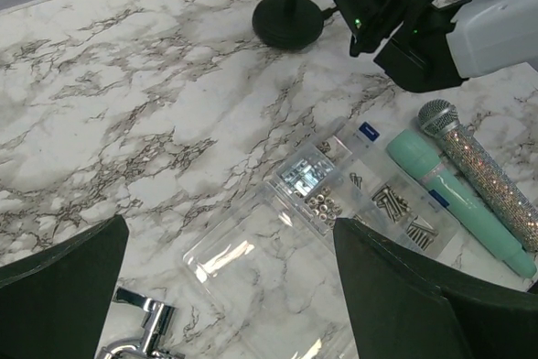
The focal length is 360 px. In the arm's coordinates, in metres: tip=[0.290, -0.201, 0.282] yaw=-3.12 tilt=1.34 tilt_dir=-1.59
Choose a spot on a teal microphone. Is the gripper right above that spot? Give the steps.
Teal microphone: pixel (408, 150)
Where the gripper would land: (206, 310)
Error right in the image ≈ 0.248 m
Error up in the image ≈ 0.193 m
Image right, in the arm's axes = (cos(yaw), sin(yaw)) = (cos(-3.12), sin(-3.12)) = (-1.000, -0.022)
Image up, in the arm's axes = (-sin(yaw), cos(yaw)) = (0.022, -1.000)
Move = error right × image right + error up × image up = 0.248 × (-1.000, -0.022) + 0.193 × (0.022, -1.000) = (-0.244, -0.198) m
Goal = tip + move = (0.290, -0.201) + (-0.244, -0.198) = (0.046, -0.399) m
Distance to move = √((-0.244)² + (-0.198)²) = 0.314 m
Lined up (within 0.02 m)? 0.314 ≥ 0.02, so no
